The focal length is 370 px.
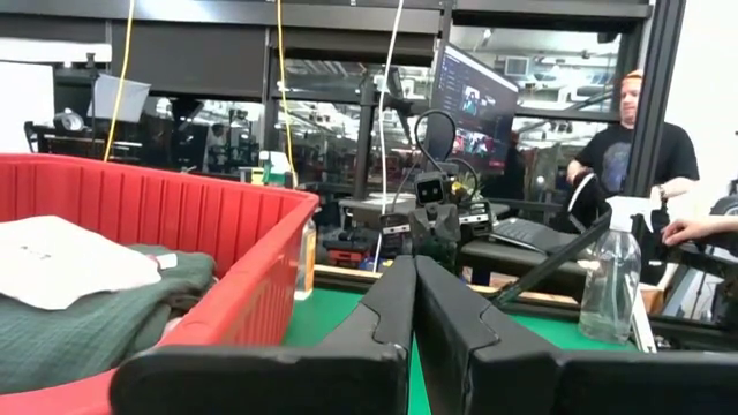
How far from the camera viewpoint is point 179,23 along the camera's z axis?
3.49m

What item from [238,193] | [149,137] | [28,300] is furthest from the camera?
[149,137]

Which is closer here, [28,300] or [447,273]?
[447,273]

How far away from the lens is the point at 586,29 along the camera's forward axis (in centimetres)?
345.3

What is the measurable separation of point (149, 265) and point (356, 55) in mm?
3515

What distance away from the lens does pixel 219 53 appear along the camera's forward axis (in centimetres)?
350.5

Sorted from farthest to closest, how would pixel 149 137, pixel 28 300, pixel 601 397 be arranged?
pixel 149 137, pixel 28 300, pixel 601 397

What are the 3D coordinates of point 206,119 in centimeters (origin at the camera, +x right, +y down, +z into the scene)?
(-157.8, -88.1, 354.7)

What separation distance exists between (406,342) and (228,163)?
3780 mm

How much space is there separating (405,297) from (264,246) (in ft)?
0.71

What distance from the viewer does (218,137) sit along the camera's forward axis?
3548 mm

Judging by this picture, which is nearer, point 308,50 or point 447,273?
point 447,273

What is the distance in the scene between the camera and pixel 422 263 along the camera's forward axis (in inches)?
3.98

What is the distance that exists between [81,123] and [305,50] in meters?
1.99

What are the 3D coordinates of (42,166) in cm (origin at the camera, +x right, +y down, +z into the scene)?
(-50.3, -6.9, 56.2)

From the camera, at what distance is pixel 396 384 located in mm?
37

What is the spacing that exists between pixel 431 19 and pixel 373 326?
150.07 inches

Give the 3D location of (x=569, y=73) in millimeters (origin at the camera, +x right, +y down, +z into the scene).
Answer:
(1850, -1302, 3481)

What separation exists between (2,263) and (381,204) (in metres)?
1.02

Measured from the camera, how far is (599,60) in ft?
11.33

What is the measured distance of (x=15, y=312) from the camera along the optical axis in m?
0.27

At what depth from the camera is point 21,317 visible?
271 mm

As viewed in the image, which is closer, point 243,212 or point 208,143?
point 243,212
